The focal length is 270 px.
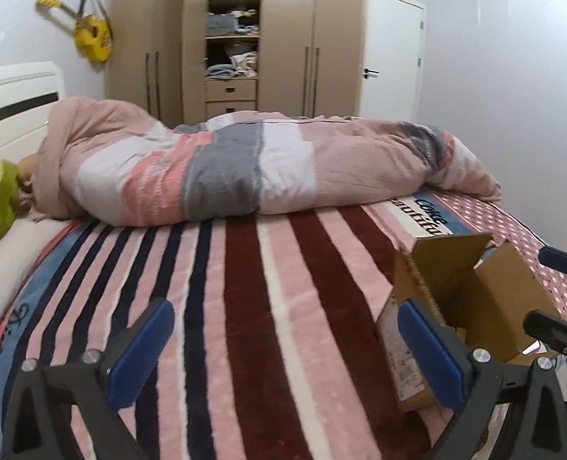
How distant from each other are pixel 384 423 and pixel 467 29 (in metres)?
2.945

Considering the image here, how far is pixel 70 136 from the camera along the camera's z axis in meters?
0.572

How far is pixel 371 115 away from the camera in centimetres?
259.9

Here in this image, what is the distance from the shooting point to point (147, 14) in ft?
4.373

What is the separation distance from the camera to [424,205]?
0.736 m

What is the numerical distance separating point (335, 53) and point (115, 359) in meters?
2.302

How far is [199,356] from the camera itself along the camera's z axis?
33.0 centimetres

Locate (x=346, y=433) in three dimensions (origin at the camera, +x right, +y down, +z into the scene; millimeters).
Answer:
(74, 244, 241)

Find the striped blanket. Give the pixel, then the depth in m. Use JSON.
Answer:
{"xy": [244, 318], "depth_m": 0.389}

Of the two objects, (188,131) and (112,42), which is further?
(112,42)

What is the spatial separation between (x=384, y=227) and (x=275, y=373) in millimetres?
449

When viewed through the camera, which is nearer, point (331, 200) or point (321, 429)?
point (321, 429)

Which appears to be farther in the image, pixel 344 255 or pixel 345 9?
pixel 345 9

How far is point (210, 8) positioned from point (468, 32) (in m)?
2.343

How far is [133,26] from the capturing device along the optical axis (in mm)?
1360

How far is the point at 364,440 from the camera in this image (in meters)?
0.230

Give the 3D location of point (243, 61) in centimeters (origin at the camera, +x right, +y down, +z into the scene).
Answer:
(-32.7, -135.1, 179.6)

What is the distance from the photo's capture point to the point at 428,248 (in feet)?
0.911
